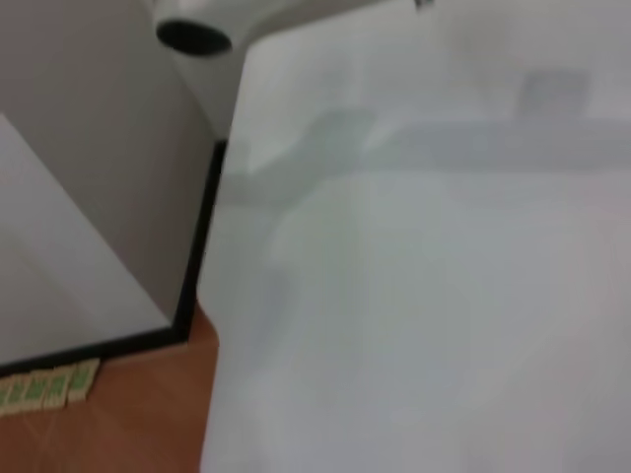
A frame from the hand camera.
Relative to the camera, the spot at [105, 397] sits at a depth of 134 centimeters.
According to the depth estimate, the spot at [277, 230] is 42 centimeters from the camera.
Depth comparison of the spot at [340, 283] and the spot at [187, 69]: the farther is the spot at [187, 69].
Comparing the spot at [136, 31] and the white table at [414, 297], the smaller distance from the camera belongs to the white table at [414, 297].
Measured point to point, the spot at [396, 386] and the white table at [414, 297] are 6 centimeters apart.
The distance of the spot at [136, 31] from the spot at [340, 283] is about 119 centimeters.
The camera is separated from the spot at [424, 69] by 51 centimeters.
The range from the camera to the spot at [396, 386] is 30 centimeters.
